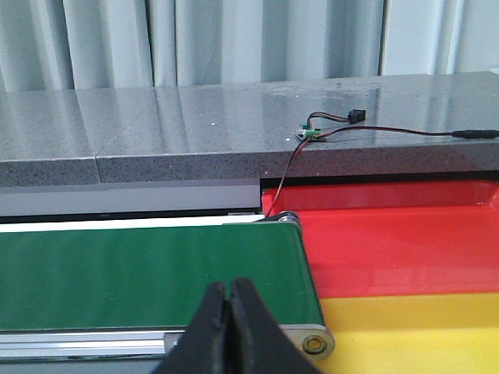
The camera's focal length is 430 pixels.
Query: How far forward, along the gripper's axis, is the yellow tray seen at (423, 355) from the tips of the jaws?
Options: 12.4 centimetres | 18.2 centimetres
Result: 18.2 centimetres
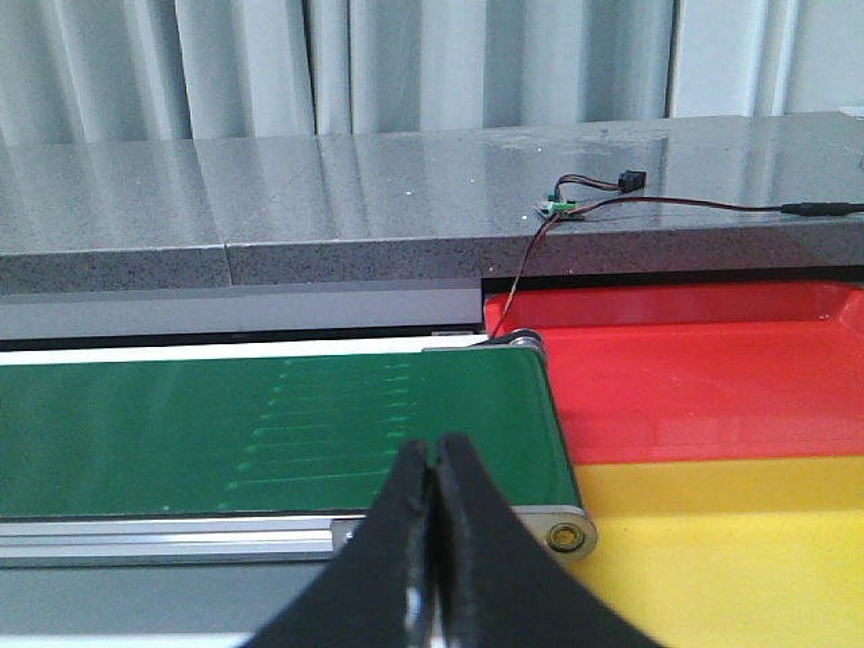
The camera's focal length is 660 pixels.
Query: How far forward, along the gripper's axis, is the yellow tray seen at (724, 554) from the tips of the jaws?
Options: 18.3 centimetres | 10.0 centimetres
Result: 18.3 centimetres
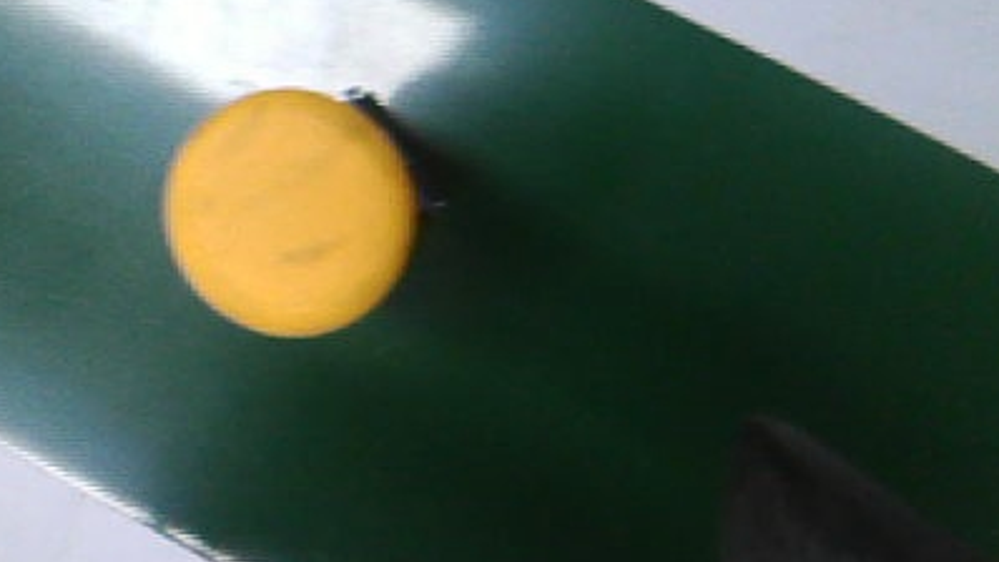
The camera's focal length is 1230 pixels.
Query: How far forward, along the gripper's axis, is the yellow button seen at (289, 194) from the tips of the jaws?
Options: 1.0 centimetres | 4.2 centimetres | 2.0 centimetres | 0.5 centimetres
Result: 4.2 centimetres
